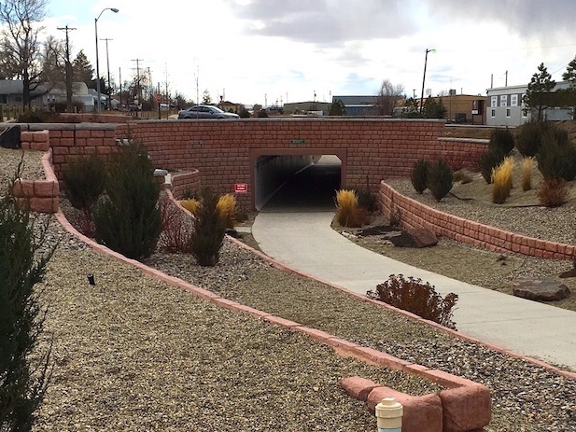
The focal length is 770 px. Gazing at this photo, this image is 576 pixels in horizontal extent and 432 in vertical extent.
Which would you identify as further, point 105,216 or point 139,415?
point 105,216

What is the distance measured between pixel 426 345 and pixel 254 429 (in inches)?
134

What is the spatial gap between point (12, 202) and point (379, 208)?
1136 inches

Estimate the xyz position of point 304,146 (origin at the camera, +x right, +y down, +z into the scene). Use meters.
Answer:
(0.80, -3.33, 36.47)

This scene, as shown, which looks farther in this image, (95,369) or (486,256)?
(486,256)

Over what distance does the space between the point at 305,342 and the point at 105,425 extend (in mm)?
2280

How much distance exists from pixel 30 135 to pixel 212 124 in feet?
61.1

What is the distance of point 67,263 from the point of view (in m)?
9.11

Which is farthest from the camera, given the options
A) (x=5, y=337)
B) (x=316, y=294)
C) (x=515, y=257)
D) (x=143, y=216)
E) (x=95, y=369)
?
(x=515, y=257)

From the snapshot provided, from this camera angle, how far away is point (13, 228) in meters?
3.56

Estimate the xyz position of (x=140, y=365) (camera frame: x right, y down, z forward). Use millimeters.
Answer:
(-1091, 1104, 5670)

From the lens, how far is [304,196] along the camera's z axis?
42.0m

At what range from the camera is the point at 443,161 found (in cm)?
2625

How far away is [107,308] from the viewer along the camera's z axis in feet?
23.9

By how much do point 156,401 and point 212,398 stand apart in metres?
0.37

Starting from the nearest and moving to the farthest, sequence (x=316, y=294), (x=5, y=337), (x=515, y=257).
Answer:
(x=5, y=337), (x=316, y=294), (x=515, y=257)

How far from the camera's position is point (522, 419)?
6.42 m

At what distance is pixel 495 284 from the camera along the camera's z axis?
46.4 feet

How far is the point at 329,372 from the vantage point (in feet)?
19.0

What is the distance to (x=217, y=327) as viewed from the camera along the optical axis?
6796mm

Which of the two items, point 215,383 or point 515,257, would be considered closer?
point 215,383

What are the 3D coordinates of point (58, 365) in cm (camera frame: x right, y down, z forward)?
(-166, 108, 554)

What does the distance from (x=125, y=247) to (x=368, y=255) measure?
8176 millimetres
